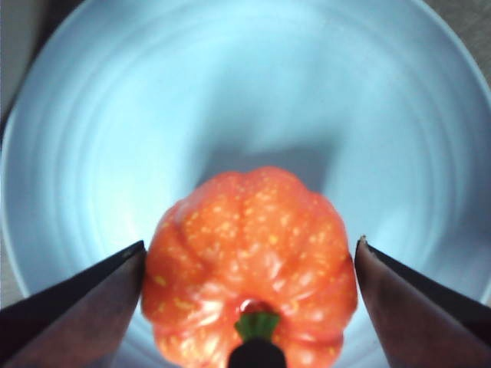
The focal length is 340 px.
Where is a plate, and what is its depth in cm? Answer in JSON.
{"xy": [115, 115], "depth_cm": 15.3}
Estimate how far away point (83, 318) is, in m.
0.089
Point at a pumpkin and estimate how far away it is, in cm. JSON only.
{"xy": [249, 260], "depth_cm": 10.7}
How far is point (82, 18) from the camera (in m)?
0.129
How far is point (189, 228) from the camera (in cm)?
11.5
